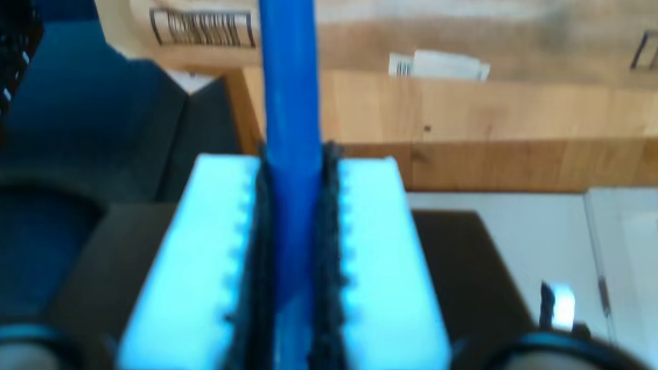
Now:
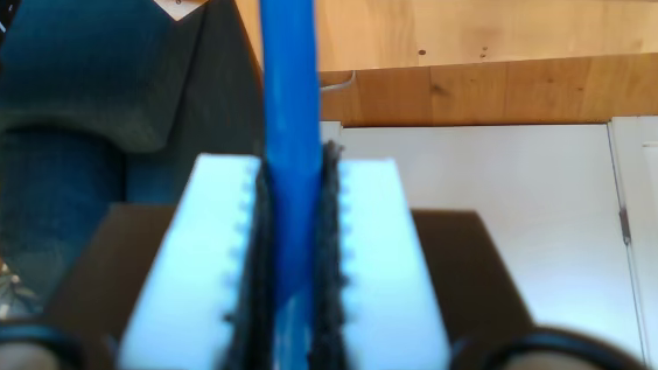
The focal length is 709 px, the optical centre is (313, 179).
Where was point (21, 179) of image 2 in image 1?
[0, 241]
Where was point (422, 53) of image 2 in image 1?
[428, 128]
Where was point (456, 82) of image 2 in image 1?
[437, 148]
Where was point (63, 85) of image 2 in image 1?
[50, 146]
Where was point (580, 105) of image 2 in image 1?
[557, 175]
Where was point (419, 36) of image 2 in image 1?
[426, 114]
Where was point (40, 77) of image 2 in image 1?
[26, 136]
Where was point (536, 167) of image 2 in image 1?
[514, 235]
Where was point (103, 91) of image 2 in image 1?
[91, 153]
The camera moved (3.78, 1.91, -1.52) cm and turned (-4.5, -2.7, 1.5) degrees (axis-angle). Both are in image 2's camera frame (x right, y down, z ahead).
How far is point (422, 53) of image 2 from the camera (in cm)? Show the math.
Match in image 1: (428, 128)
Lens distortion: small
Corrected for the turn = (428, 128) rotated by (4.5, 2.7, -1.5) degrees = (462, 67)
Parallax in x = 462 - 422 = 40 px
Pixels from centre = 462 - 313 = 149 px
Depth = (focal length × move right - pixels from centre × move ahead) / parallax = (709 × 3.78 - 149 × (-1.52)) / 40 = (2680.02 - (-226.48)) / 40 = 2906.5 / 40 = 72.7 cm
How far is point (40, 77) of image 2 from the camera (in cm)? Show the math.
Match in image 1: (26, 136)
Lens distortion: small
Corrected for the turn = (26, 136) rotated by (4.5, 2.7, -1.5) degrees = (61, 88)
Parallax in x = 61 - 40 = 21 px
Pixels from centre = 61 - 313 = -252 px
Depth = (focal length × move right - pixels from centre × move ahead) / parallax = (709 × 3.78 - (-252) × (-1.52)) / 21 = (2680.02 - 383.04) / 21 = 2296.98 / 21 = 109.4 cm
